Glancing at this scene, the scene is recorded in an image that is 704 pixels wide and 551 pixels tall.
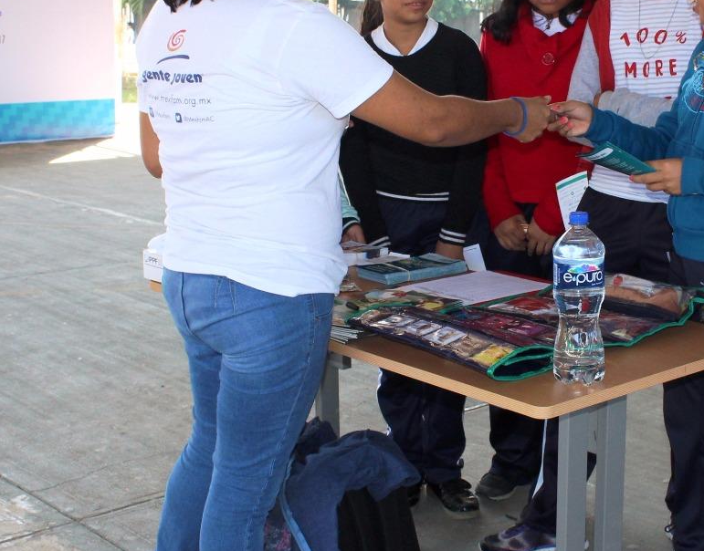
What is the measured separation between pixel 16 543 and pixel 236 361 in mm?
1333

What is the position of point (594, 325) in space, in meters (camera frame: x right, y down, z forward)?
(0.45, 0.09, 2.29)

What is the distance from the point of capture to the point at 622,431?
2.48m

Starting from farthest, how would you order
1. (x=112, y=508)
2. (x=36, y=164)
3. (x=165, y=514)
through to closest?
(x=36, y=164)
(x=112, y=508)
(x=165, y=514)

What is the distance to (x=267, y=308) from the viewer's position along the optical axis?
2208 millimetres

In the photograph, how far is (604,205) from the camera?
120 inches

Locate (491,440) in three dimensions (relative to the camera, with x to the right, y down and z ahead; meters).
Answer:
(0.41, 0.48, 3.57)

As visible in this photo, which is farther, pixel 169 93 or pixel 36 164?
pixel 36 164

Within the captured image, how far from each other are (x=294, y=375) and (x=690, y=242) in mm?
923

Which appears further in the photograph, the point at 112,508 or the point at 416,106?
the point at 112,508

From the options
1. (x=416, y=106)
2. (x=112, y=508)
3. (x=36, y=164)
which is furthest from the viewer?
(x=36, y=164)

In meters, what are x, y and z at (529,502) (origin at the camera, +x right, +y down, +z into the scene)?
(0.46, 0.59, 3.20)

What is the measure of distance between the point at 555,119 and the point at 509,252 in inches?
30.0

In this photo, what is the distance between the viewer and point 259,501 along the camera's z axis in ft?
7.72

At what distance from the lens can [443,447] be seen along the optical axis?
11.4 ft

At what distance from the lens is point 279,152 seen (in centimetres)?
217

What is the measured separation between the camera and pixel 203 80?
2150 millimetres

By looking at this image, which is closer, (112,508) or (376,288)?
(376,288)

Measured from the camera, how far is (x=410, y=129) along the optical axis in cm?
220

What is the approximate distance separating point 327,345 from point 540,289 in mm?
647

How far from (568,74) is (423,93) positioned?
3.63 ft

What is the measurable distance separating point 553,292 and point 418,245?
0.96 metres

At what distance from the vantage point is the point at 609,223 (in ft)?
9.96
